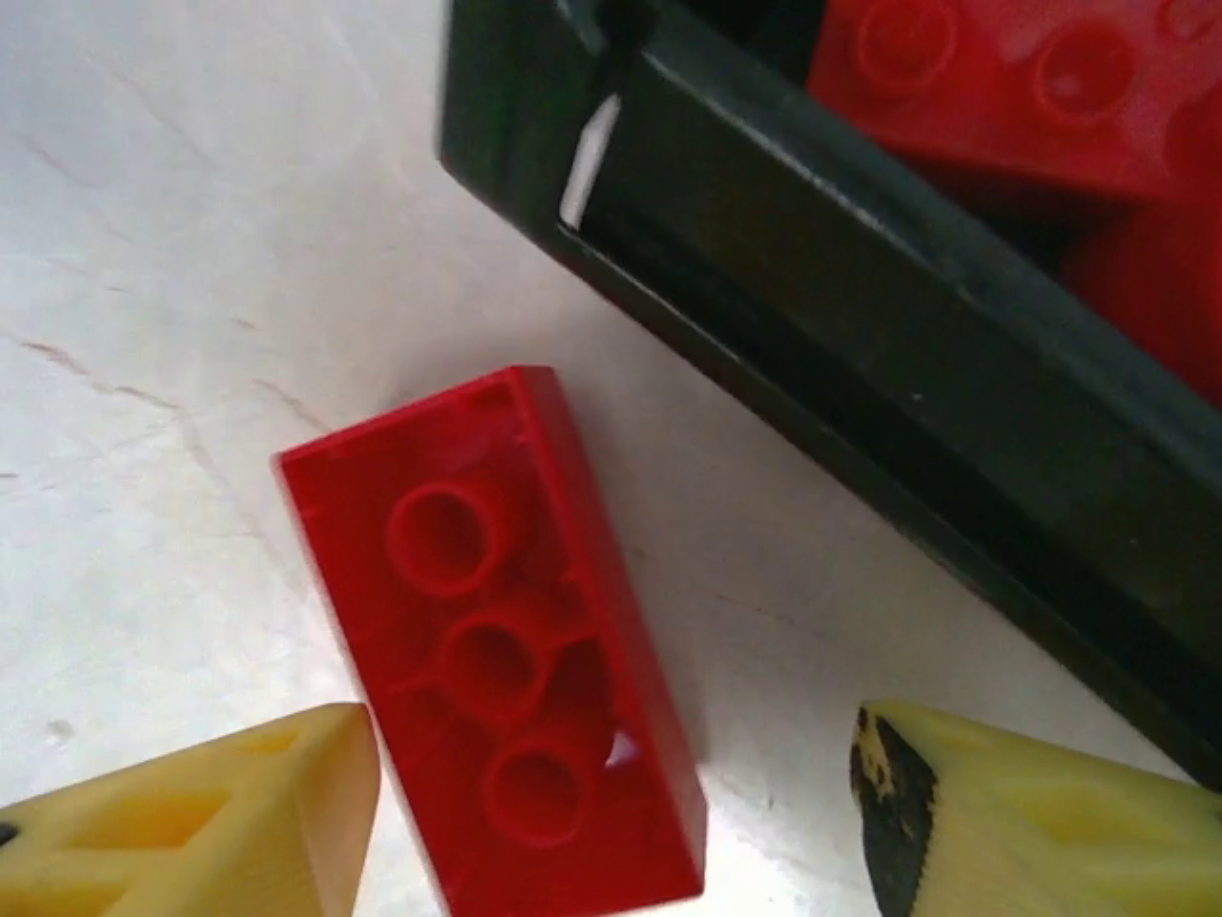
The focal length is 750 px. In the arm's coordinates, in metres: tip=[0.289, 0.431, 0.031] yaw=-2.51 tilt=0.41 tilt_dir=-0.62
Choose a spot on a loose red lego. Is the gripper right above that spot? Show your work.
Loose red lego: pixel (497, 650)
Going straight down, the gripper lands at: (614, 744)
Error right in the image ≈ -0.013 m
Error up in the image ≈ 0.012 m
Image right, in the arm's axes = (cos(yaw), sin(yaw)) = (cos(-2.51), sin(-2.51)) = (-0.807, -0.590)
Image up, in the arm's axes = (-sin(yaw), cos(yaw)) = (0.590, -0.807)
Move = error right × image right + error up × image up = -0.013 × (-0.807, -0.590) + 0.012 × (0.590, -0.807) = (0.018, -0.002) m
New position = tip + move = (0.289, 0.431) + (0.018, -0.002) = (0.307, 0.429) m
Distance to move = √(0.018² + (-0.002)²) = 0.018 m
Lined up (within 0.02 m)? 0.018 < 0.02, so yes
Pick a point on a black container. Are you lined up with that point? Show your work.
Black container: pixel (860, 363)
Going straight down, the gripper lands at: (614, 744)
Error right in the image ≈ 0.024 m
Error up in the image ≈ 0.044 m
Image right, in the arm's axes = (cos(yaw), sin(yaw)) = (cos(-2.51), sin(-2.51)) = (-0.807, -0.590)
Image up, in the arm's axes = (-sin(yaw), cos(yaw)) = (0.590, -0.807)
Move = error right × image right + error up × image up = 0.024 × (-0.807, -0.590) + 0.044 × (0.590, -0.807) = (0.007, -0.050) m
New position = tip + move = (0.289, 0.431) + (0.007, -0.050) = (0.296, 0.381) m
Distance to move = √(0.007² + (-0.050)²) = 0.050 m
Lined up (within 0.02 m)? 0.050 ≥ 0.02, so no
